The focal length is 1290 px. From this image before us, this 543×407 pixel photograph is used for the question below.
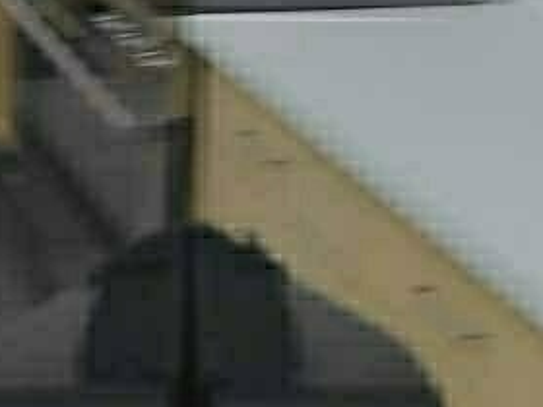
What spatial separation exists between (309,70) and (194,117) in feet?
0.77

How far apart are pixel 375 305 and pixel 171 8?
1.956 ft

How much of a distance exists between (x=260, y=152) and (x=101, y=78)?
0.45m

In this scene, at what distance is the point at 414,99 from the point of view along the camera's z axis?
1.53 metres

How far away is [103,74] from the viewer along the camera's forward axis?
1.95 m

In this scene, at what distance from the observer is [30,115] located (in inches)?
94.36

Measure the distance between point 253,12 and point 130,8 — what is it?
17.2 cm

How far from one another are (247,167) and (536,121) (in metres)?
0.36

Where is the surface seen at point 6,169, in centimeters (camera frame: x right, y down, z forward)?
(-55.7, -7.2, 269.6)

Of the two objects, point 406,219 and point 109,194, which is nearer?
point 406,219

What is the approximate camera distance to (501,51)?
171.8cm

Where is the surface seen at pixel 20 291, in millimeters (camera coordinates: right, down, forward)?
(-475, 167, 2423)

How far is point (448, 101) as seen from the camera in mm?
1529

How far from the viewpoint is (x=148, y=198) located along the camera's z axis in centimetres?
190.0

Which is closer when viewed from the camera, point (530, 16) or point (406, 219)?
point (406, 219)

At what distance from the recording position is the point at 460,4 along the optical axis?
1.90 metres

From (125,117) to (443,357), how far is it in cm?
73.4

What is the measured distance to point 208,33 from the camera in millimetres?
1691

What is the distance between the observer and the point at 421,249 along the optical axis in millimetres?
1311

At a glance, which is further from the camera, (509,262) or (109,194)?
(109,194)

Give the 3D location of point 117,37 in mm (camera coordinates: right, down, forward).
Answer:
(-226, -243, 1882)
